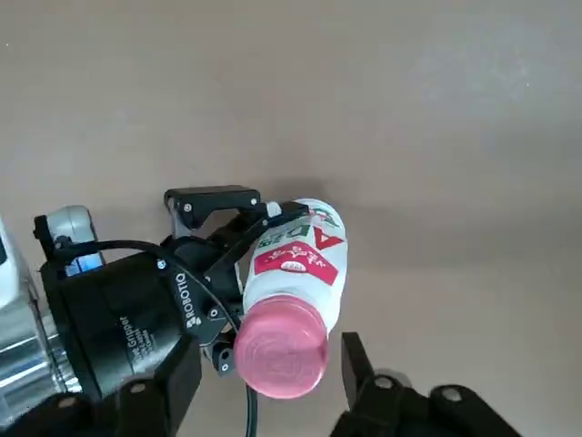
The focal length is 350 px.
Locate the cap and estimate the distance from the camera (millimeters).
<279, 347>, 146 mm

